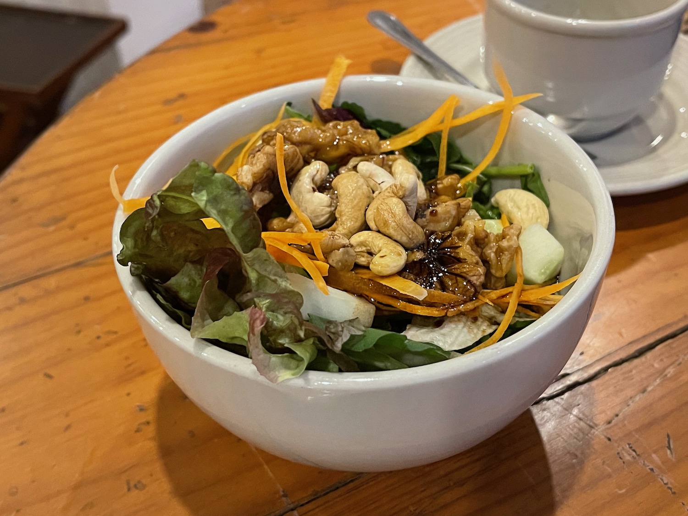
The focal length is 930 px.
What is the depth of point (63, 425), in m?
0.33
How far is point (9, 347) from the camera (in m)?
0.36
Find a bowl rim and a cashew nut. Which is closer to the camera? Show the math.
Bowl rim: at (374, 377), depth: about 25.1 cm
Cashew nut: at (351, 203), depth: about 32.0 cm
Compare the depths: 25.1 < 32.0
Answer: bowl rim
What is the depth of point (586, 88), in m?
0.40
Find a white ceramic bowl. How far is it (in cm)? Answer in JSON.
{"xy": [387, 396], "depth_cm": 25.2}
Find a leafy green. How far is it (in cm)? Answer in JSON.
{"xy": [213, 264], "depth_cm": 28.2}
